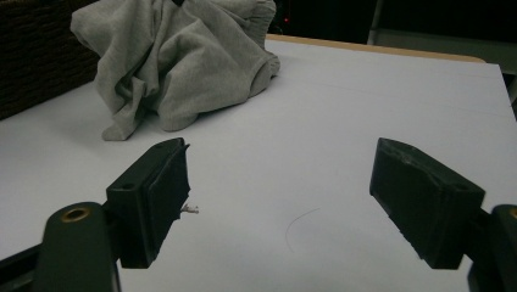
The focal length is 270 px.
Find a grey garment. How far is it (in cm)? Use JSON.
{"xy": [185, 63], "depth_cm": 28.1}
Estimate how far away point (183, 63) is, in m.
0.28
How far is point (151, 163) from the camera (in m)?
0.08
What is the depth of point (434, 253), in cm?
7.2
